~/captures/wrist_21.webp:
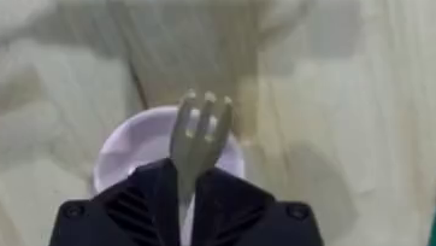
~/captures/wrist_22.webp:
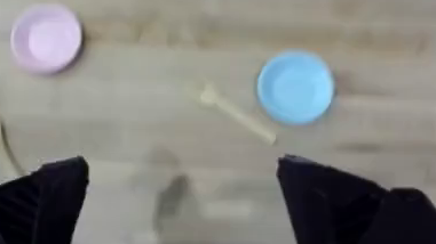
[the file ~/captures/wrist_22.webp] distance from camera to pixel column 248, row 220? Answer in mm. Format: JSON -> {"result_mm": 439}
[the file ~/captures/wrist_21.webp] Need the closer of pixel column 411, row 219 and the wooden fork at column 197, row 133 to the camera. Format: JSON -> {"result": "wooden fork at column 197, row 133"}
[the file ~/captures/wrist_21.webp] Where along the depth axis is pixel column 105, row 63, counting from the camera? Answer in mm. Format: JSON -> {"result_mm": 220}
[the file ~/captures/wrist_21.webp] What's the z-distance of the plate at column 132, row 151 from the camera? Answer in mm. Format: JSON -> {"result_mm": 227}
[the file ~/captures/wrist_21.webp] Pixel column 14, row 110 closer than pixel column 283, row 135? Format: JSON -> {"result": true}
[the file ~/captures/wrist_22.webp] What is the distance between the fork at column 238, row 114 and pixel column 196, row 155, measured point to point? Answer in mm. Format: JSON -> {"result_mm": 64}
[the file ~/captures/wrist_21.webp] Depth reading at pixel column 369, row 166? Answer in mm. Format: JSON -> {"result_mm": 265}
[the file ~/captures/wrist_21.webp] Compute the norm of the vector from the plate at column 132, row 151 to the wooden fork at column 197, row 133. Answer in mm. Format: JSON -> {"result_mm": 50}
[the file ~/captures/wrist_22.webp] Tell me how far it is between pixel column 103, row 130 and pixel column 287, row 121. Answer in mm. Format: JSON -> {"result_mm": 198}
